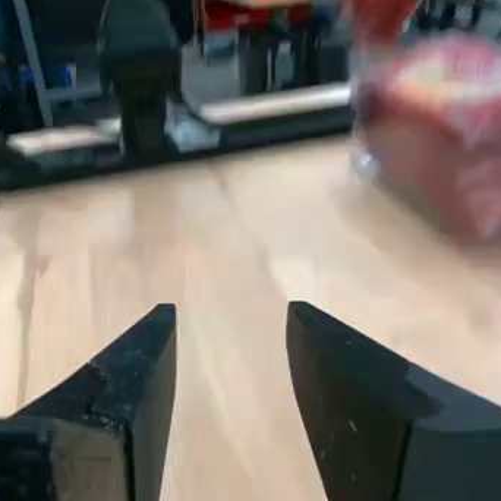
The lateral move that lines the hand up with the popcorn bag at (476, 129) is 0.192 m to the right.
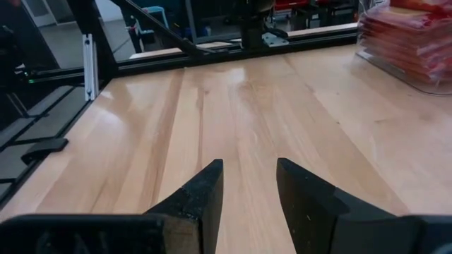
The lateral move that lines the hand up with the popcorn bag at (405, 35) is 0.262 m to the right.
